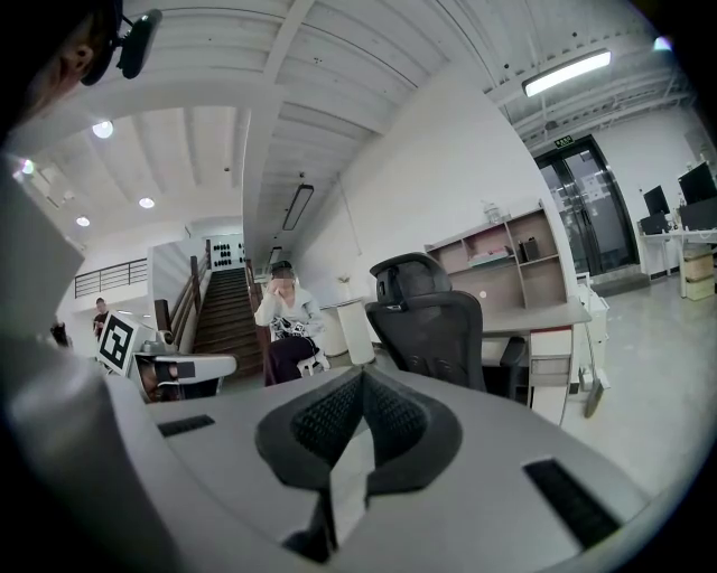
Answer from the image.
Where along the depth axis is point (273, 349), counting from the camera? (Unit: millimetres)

Depth: 1174 millimetres.

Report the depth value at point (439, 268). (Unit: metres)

Roughly 0.504 metres.

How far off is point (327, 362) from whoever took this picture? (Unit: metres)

Around 1.515 metres.

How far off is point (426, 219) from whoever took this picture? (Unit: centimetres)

Close to 146.4 centimetres.

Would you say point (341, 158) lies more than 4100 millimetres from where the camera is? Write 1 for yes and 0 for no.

0

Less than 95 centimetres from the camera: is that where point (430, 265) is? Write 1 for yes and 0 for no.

1

